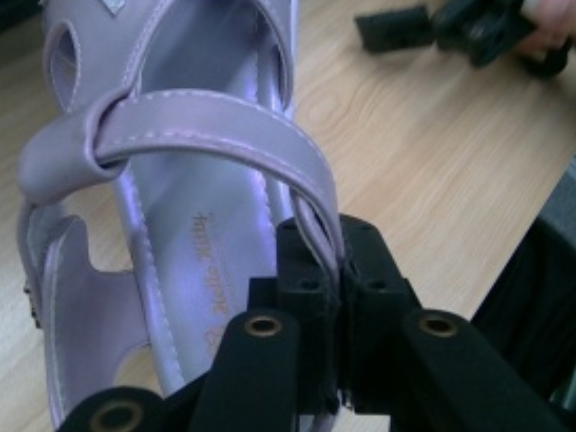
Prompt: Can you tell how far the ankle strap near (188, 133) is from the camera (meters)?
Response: Roughly 0.071 meters

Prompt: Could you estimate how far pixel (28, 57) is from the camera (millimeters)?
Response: Roughly 200 millimeters

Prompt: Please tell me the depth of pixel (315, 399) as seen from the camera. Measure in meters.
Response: Roughly 0.082 meters

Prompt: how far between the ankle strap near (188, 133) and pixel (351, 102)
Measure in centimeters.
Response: Roughly 20.2 centimeters

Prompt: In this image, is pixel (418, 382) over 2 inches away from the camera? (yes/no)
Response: Yes

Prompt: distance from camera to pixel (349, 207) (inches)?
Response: Roughly 9.4 inches

